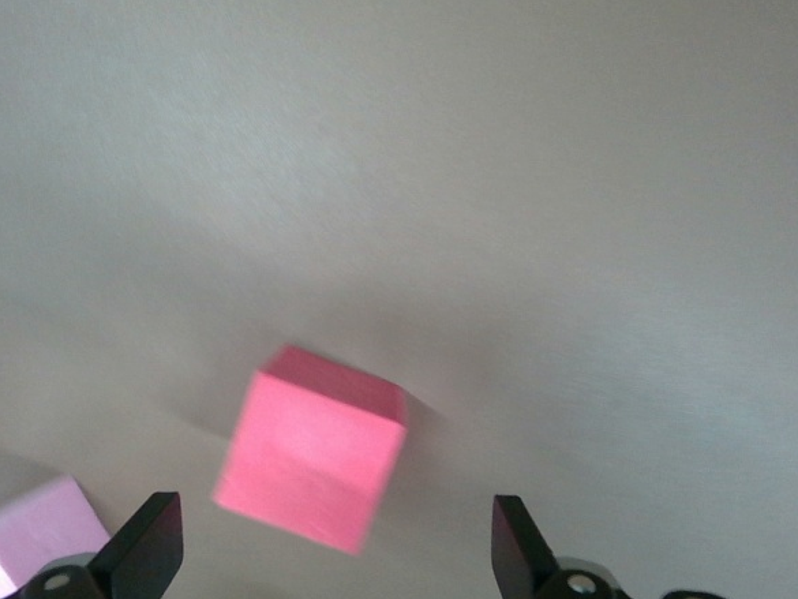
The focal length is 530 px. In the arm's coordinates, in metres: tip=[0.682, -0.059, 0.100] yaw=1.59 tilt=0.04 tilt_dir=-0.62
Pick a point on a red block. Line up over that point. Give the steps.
Red block: pixel (314, 463)
Going straight down, the gripper lands at: (346, 466)
Offset right in the image ≈ -0.013 m
Offset up in the image ≈ 0.002 m
Image right, in the arm's axes = (cos(yaw), sin(yaw)) = (cos(1.59), sin(1.59)) = (-0.019, 1.000)
Image up, in the arm's axes = (-sin(yaw), cos(yaw)) = (-1.000, -0.019)
Move = offset right × image right + offset up × image up = -0.013 × (-0.019, 1.000) + 0.002 × (-1.000, -0.019) = (-0.002, -0.013) m
New position = tip + move = (0.682, -0.059) + (-0.002, -0.013) = (0.680, -0.072) m
Distance to move = √((-0.002)² + (-0.013)²) = 0.013 m
Lined up already (within 0.02 m)? 0.013 < 0.02, so yes
